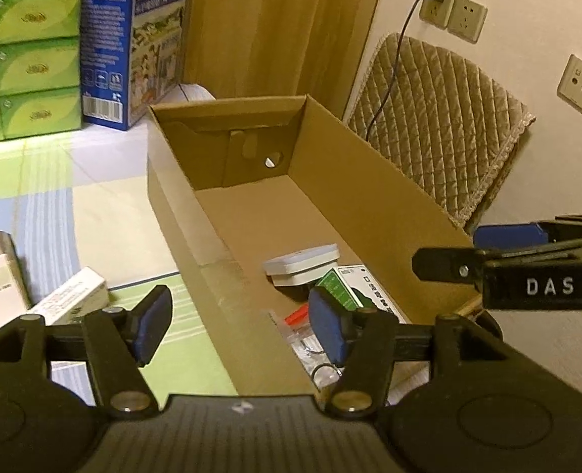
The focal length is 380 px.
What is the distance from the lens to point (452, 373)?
69mm

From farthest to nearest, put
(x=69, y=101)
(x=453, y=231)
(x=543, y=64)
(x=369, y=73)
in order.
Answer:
(x=369, y=73) → (x=543, y=64) → (x=69, y=101) → (x=453, y=231)

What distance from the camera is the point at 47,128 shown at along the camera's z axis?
18.92 inches

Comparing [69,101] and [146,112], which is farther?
[146,112]

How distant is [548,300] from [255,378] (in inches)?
7.81

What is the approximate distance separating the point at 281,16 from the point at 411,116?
36.6cm

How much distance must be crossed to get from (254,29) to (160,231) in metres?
0.525

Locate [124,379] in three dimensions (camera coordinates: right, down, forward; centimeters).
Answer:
(-3.2, 2.9, 6.6)

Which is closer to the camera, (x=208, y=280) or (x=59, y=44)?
(x=208, y=280)

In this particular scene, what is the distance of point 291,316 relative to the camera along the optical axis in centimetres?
36.8

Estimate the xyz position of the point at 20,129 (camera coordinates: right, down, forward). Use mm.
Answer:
(-410, -159, 453)

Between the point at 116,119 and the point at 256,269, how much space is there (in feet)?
1.124

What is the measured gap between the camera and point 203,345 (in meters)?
0.333

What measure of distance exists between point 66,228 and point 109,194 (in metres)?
0.078

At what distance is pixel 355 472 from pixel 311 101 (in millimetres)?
467

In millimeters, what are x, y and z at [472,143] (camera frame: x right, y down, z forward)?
(376, -180, 695)

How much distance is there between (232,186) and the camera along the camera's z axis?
506 mm

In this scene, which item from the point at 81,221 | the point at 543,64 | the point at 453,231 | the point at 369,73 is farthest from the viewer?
the point at 369,73

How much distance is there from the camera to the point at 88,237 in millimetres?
383

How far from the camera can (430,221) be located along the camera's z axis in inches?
14.09

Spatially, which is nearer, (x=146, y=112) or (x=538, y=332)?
(x=146, y=112)

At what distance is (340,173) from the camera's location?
0.457 m

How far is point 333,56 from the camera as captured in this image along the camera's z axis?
2.922 feet
